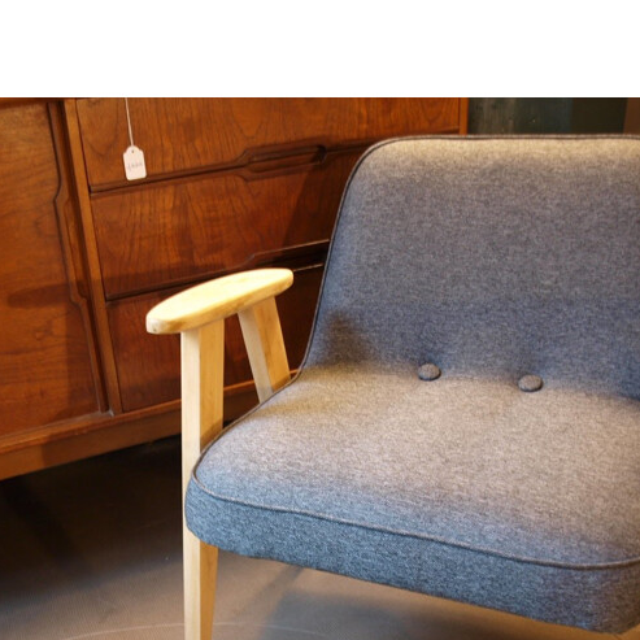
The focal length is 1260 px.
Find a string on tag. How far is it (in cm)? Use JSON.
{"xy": [133, 152], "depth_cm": 172.3}
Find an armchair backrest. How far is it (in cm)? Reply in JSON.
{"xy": [514, 261], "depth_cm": 160.7}
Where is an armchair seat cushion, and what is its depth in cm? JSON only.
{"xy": [455, 488], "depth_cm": 134.3}
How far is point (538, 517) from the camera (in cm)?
129.7
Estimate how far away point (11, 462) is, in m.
1.837
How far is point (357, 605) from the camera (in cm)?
182.9
